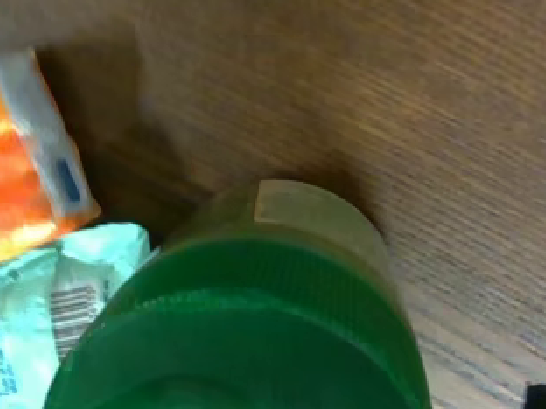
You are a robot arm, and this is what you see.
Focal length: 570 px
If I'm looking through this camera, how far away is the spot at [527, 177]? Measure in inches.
6.2
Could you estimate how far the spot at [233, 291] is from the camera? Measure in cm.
8.2
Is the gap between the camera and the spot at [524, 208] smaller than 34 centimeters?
yes
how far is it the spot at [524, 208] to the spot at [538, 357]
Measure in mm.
45
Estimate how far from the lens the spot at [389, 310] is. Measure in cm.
10.1
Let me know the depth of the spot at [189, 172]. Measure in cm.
16.5
